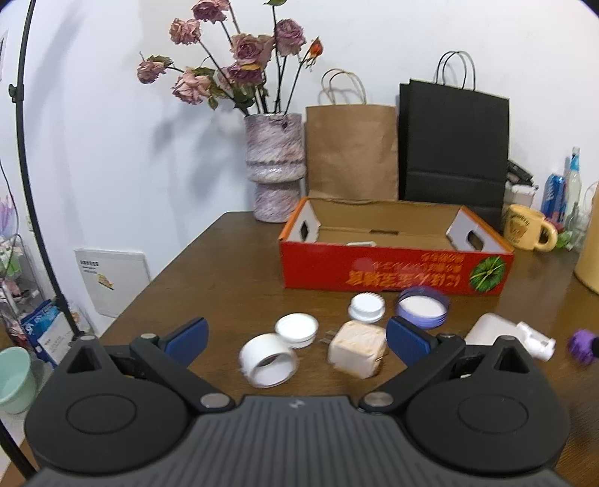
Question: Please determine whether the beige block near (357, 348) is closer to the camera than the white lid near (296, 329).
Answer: Yes

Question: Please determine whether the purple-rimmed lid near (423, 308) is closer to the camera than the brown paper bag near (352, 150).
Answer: Yes

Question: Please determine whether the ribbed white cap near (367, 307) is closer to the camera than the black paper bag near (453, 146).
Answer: Yes

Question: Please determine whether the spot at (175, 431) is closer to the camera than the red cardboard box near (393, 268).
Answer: Yes

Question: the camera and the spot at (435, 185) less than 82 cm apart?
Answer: Yes

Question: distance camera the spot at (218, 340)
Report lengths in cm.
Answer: 28.6 cm

